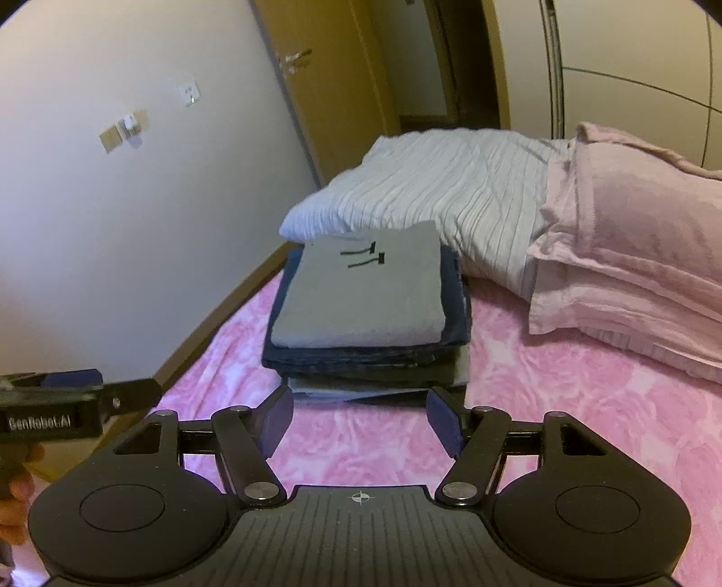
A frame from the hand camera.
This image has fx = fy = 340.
Set the gripper width for the grey garment at column 342, row 300: how wide is it?
a) 6.4 centimetres
b) 22.3 centimetres
c) 3.5 centimetres
d) 12.0 centimetres
Answer: b)
Along the viewing direction, how far away is the grey garment at column 342, row 300?
a) 76.8 centimetres
b) 46.4 centimetres
c) 28.0 centimetres
d) 16.9 centimetres
Answer: b)
How much distance separates the camera from the pink floral bedspread at column 575, row 382?
a) 129.7 centimetres
b) 220.5 centimetres
c) 44.9 centimetres
d) 76.3 centimetres
Answer: c)
Roughly how far is the pink floral bedspread at column 575, row 382 from the grey garment at column 342, row 300 in the actual scene?
a) 22.1 centimetres
b) 39.7 centimetres
Answer: b)
